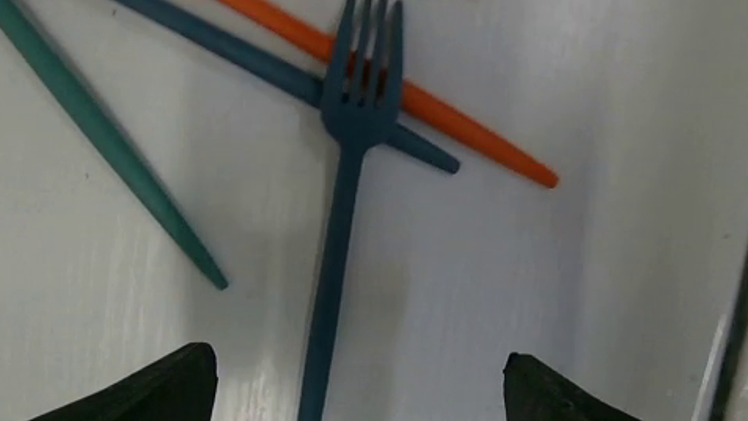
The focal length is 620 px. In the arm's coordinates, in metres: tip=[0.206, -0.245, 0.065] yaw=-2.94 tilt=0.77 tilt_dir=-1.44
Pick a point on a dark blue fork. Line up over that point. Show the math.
Dark blue fork: pixel (359, 117)
Where the gripper would land: (352, 326)
Gap right in the picture ≈ 0.001 m
Gap up in the picture ≈ 0.064 m
Picture right, in the arm's axes = (cos(yaw), sin(yaw)) = (cos(-2.94), sin(-2.94)) = (-0.980, -0.200)
Picture up, in the arm's axes = (-sin(yaw), cos(yaw)) = (0.200, -0.980)
Move = gap right × picture right + gap up × picture up = 0.001 × (-0.980, -0.200) + 0.064 × (0.200, -0.980) = (0.012, -0.063) m
Target = tip + move = (0.206, -0.245) + (0.012, -0.063) = (0.218, -0.308) m
Distance to move = √(0.012² + (-0.063)²) = 0.064 m
Lined up to begin with (within 0.02 m)? 0.064 ≥ 0.02, so no
